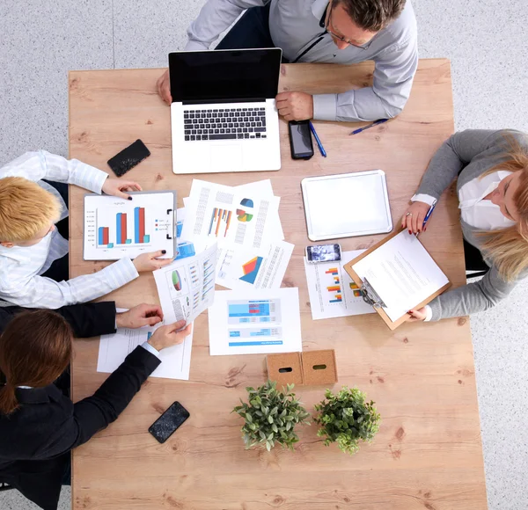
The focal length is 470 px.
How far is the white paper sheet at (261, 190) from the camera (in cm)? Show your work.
Edges: (238, 185), (283, 239)
Real span parallel to the image plane ≈ 20.7 cm
Span in pixels = √((283 - 238)² + (239 - 185)²) = 70 px
Depth = focal length × real span / span in pixels = 470 × 20.7 / 70 = 139.0 cm
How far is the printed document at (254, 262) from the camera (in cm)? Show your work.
Edges: (216, 265), (288, 264)
Real span parallel to the image plane ≈ 20.4 cm
Span in pixels = √((288 - 216)² + (265 - 264)²) = 72 px
Depth = focal length × real span / span in pixels = 470 × 20.4 / 72 = 133.2 cm
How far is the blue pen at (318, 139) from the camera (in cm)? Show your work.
Edges: (309, 122), (325, 157)
Real span parallel to the image plane ≈ 11.5 cm
Span in pixels = √((325 - 309)² + (157 - 122)²) = 38 px
Depth = focal length × real span / span in pixels = 470 × 11.5 / 38 = 142.2 cm
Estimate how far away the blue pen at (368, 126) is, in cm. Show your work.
Edges: (349, 134), (386, 118)
Real span parallel to the image plane ≈ 12.1 cm
Span in pixels = √((386 - 349)² + (134 - 118)²) = 40 px
Depth = focal length × real span / span in pixels = 470 × 12.1 / 40 = 142.2 cm
